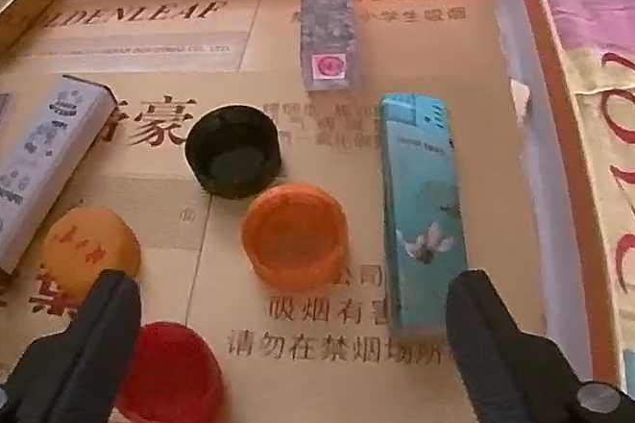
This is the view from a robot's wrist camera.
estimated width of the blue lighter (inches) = 0.9
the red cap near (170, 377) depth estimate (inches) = 5.6
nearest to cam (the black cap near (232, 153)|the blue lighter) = blue lighter
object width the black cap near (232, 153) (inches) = 1.2
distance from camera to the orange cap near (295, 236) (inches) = 6.7
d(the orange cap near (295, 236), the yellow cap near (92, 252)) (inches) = 2.4
